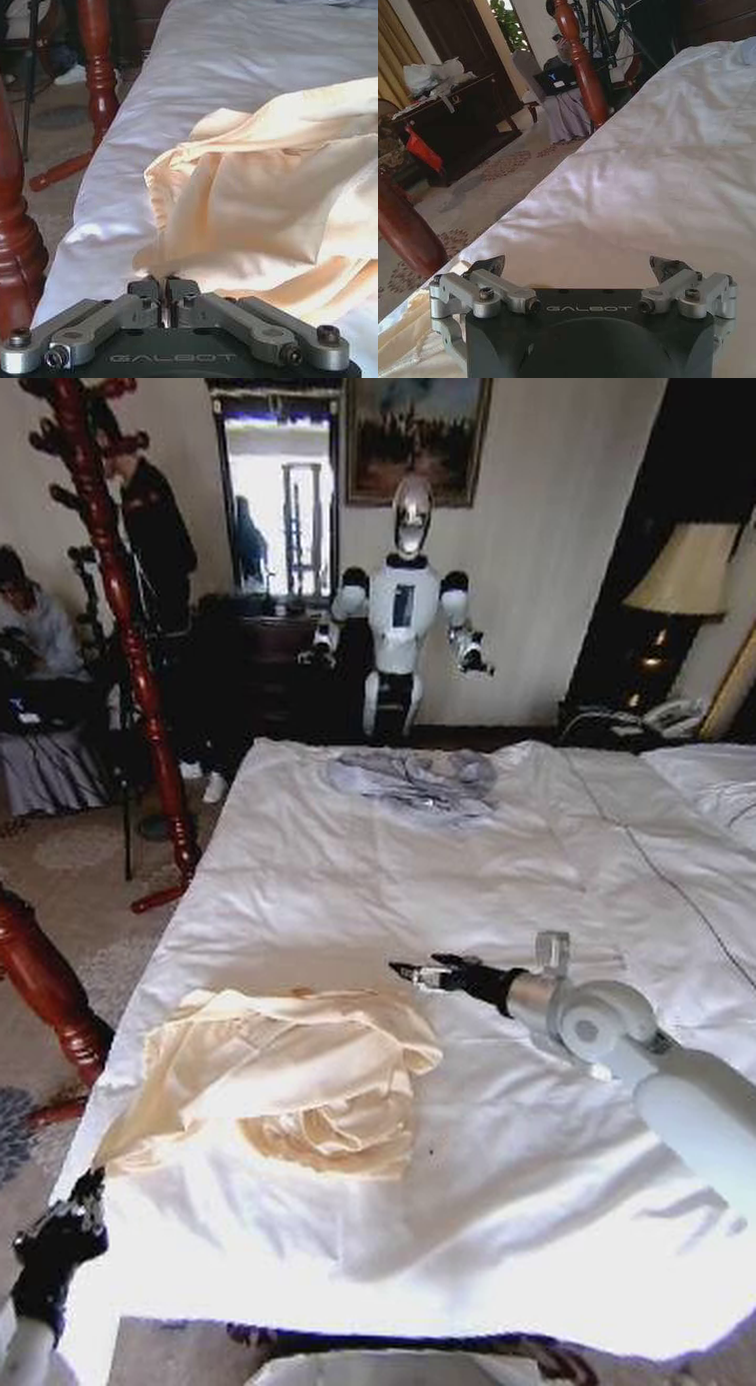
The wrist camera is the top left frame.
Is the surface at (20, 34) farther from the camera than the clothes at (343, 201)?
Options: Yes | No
Yes

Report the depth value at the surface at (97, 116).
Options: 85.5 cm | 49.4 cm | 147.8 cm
147.8 cm

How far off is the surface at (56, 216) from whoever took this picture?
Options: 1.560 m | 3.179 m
1.560 m

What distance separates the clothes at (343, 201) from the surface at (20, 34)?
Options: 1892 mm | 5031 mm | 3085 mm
3085 mm

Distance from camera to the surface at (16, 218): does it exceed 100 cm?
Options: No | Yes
No

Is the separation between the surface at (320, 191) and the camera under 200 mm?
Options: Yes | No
No

